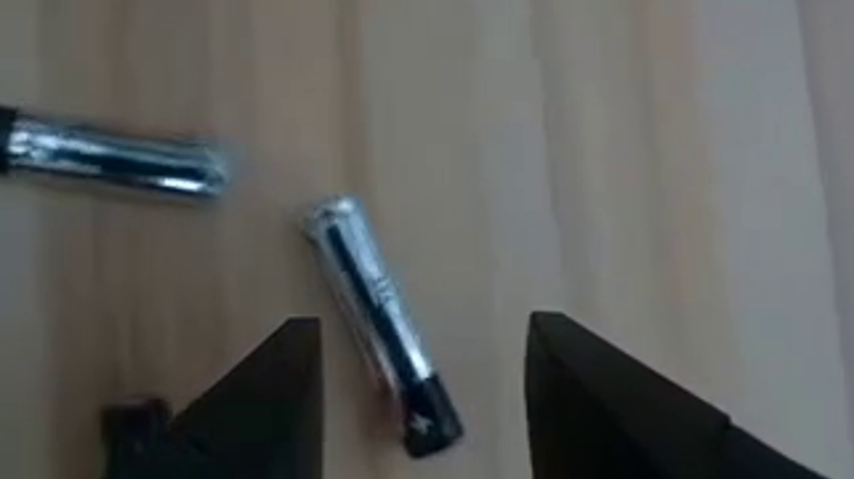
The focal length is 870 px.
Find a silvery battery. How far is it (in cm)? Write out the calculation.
Pixel: (379, 323)
Opposite edges: (326, 204), (441, 450)
Span in pixels = √((441 - 326)² + (450 - 204)²) = 272 px
Physical span ≈ 4.2 cm
Depth = focal length × physical span / span in pixels = 870 × 4.2 / 272 = 13.4 cm
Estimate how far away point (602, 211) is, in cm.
15.5
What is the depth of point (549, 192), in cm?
15.3
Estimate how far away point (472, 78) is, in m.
0.152
